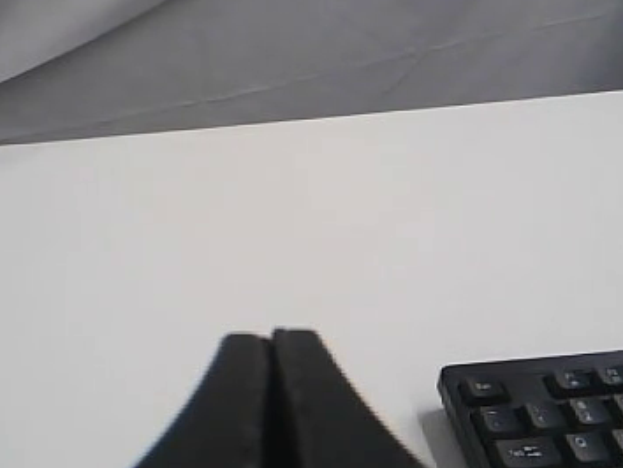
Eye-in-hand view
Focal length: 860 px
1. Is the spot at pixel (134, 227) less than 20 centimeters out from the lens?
no
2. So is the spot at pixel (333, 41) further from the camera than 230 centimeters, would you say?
no
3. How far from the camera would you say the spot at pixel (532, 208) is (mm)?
approximately 539 millimeters
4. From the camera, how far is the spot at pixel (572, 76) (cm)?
approximately 107.9 centimeters
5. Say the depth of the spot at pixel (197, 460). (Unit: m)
approximately 0.085 meters
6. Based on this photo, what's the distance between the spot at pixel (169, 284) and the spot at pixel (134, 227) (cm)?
approximately 6.3 centimeters
